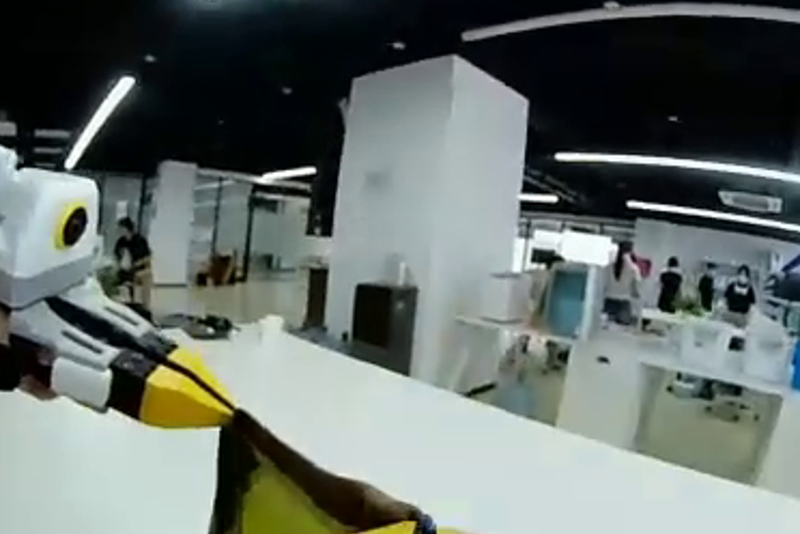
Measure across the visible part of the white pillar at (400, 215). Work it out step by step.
True size: about 139.2 cm
Edge pixels: (337, 209), (517, 227)
Apparent size = sqrt((517 - 337)^2 + (227 - 209)^2) = 181 px
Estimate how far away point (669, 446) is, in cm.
286.4
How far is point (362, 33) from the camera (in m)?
2.785
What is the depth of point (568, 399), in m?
2.331
